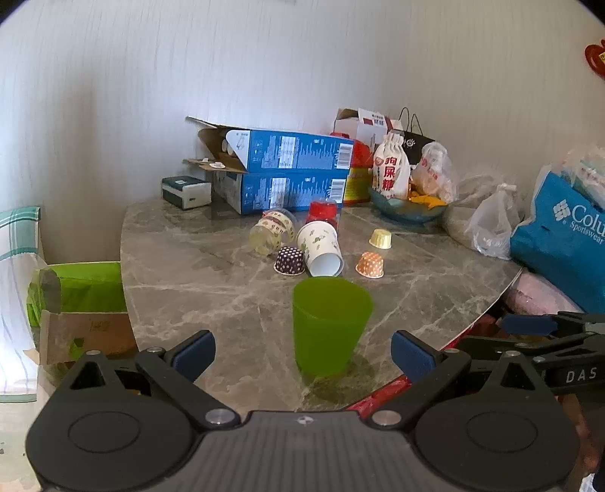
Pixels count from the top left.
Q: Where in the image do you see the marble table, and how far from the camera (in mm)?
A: (189, 265), 432 millimeters
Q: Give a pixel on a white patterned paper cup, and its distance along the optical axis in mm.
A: (320, 248), 417 millimeters
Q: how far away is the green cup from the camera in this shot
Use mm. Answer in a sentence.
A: Measured from the camera, the green cup is 229 millimeters away.
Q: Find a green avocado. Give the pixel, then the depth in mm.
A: I can't answer that: there isn't a green avocado in the photo.
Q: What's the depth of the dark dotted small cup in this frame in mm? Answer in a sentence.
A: The camera's distance to the dark dotted small cup comes out to 433 millimeters.
